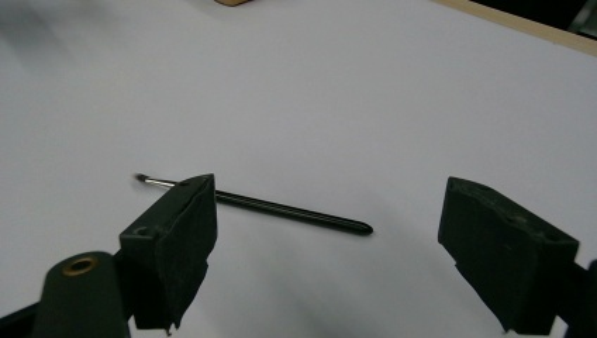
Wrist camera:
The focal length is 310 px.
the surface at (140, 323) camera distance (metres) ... 0.070
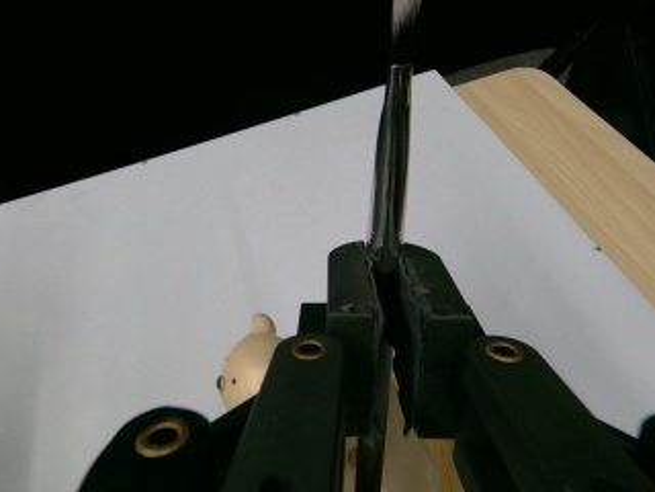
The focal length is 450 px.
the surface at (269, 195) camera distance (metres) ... 0.304
